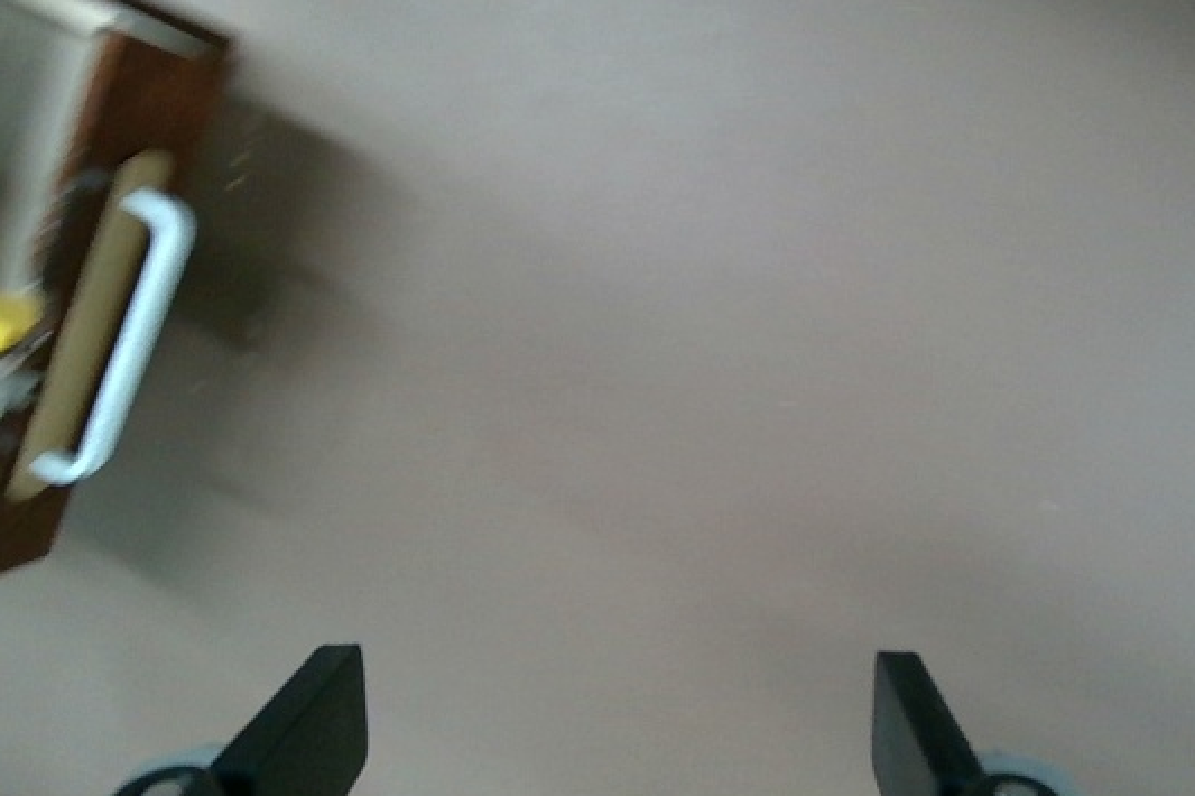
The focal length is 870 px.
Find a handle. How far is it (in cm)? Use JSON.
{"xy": [158, 209], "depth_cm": 47.2}
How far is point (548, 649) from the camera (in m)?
0.601
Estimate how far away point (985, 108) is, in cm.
52.8
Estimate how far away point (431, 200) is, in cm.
59.4
